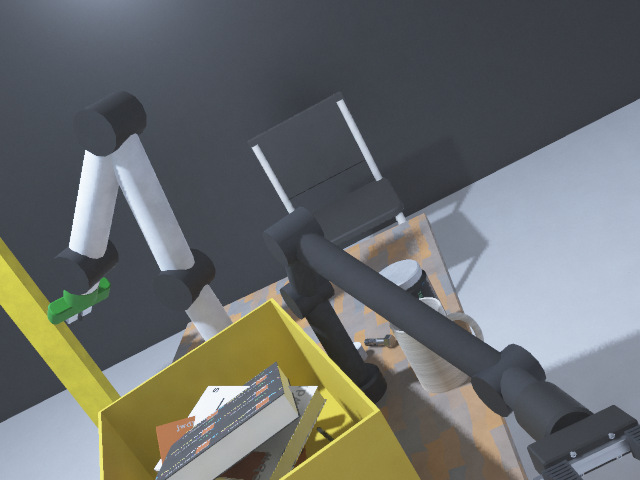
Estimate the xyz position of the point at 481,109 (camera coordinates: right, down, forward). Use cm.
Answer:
(81.0, -65.5, 328.2)

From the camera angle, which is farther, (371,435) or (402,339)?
(402,339)

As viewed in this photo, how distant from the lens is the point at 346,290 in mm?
754

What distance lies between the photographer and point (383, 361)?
40.21 inches

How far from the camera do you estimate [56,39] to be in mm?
3049

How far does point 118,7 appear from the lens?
301.8 cm

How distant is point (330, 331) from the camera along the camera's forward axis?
2.966ft

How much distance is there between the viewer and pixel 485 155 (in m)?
3.365

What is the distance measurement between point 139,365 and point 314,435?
8.960 ft

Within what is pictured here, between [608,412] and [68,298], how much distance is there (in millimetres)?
1034

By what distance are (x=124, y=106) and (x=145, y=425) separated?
51.3 centimetres

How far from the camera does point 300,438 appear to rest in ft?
2.442

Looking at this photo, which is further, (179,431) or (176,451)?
(179,431)

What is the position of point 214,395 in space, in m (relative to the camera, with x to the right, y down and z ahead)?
(-0.140, 0.207, 0.869)

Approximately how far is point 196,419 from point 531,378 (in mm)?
433

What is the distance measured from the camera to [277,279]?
3.533 metres

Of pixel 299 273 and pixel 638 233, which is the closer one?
pixel 299 273

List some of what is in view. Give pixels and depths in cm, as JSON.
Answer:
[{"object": "book", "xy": [233, 429], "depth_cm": 65.4}]
